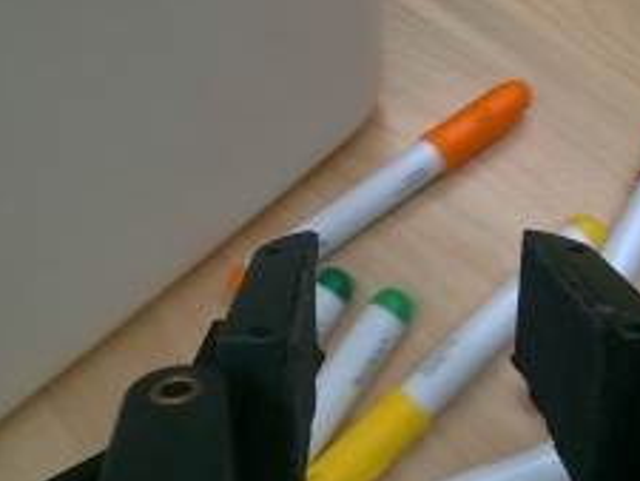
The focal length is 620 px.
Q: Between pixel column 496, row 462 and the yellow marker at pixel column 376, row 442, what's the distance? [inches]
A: 1.4 in
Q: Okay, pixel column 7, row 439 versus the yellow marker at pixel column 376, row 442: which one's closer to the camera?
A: The yellow marker at pixel column 376, row 442
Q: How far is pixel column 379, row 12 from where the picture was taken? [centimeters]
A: 19.7 cm
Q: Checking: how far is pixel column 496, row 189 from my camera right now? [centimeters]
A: 22.9 cm
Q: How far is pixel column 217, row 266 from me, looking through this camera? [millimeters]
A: 234 mm
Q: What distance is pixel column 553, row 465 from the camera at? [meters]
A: 0.176 m
